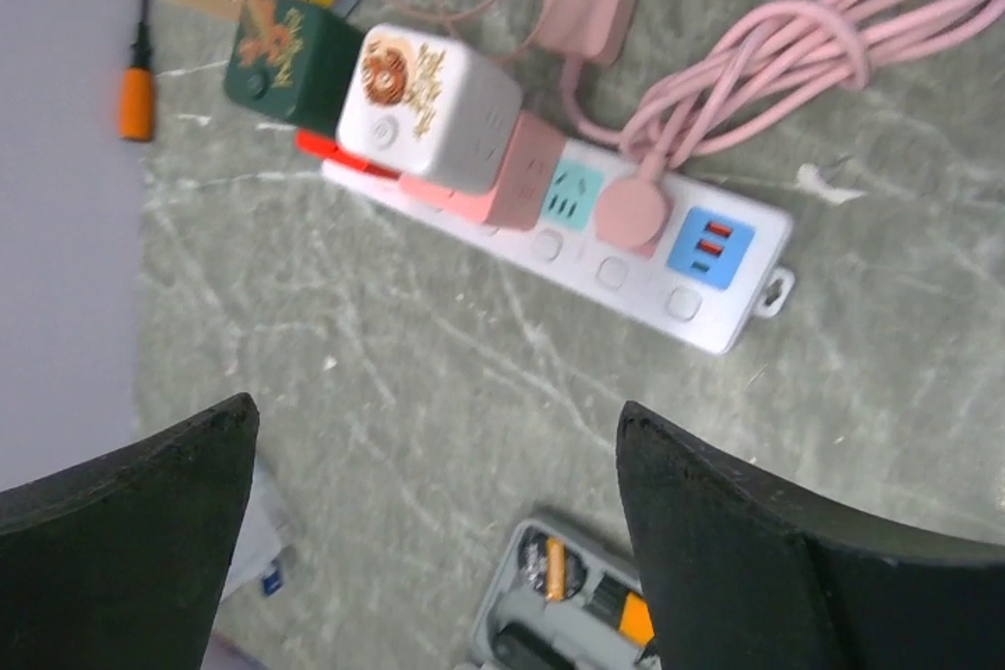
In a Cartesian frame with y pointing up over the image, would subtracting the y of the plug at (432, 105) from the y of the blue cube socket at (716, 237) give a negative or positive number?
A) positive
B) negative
B)
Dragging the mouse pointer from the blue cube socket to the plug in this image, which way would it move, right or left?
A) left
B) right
A)
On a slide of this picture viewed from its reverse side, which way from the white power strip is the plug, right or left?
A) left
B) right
B)
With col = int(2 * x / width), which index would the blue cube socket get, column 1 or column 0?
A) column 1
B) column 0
A)
